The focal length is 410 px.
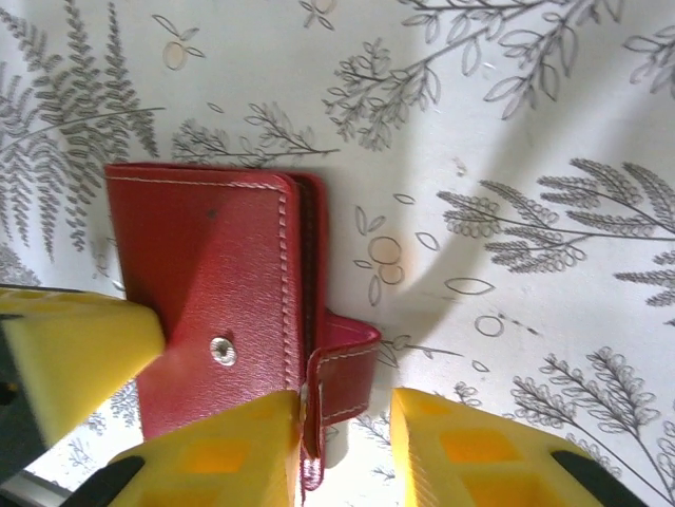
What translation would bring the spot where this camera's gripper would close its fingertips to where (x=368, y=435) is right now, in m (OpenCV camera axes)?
(0.008, 0.021, 0.034)

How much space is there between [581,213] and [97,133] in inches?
6.16

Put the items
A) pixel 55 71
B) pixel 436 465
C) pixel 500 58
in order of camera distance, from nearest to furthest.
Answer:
pixel 436 465
pixel 500 58
pixel 55 71

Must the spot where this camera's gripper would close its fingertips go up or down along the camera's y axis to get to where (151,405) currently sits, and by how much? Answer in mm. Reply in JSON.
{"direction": "down", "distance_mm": 18}

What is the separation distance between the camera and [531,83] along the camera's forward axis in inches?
3.39

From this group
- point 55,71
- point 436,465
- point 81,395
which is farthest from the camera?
point 55,71

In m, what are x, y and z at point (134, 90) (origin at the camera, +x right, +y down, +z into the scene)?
(-0.068, -0.054, 0.135)

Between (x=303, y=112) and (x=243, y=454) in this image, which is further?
(x=303, y=112)

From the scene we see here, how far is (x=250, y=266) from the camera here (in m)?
0.108

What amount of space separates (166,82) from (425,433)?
0.407 feet

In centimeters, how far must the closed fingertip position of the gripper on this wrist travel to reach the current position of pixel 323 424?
1.7

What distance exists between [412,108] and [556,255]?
0.155 feet

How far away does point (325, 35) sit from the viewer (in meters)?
0.103

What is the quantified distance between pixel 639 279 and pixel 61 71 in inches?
7.49

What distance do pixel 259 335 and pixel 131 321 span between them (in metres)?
0.042

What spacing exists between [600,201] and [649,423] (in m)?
0.052

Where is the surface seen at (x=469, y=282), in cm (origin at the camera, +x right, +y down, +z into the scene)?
(3.2, 0.7, 10.2)

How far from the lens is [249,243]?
106 mm

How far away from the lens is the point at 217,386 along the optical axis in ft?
0.414

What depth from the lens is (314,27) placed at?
10.4 cm

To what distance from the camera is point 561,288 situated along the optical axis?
0.093 meters

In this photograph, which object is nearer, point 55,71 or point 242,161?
point 242,161

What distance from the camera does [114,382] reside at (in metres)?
0.117

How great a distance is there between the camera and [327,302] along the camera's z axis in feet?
0.400

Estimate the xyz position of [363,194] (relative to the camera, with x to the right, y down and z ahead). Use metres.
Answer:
(0.006, -0.015, 0.109)

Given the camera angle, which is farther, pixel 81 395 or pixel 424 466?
pixel 81 395

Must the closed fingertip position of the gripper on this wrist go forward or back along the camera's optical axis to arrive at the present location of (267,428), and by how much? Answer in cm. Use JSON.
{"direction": "back", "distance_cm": 2.0}
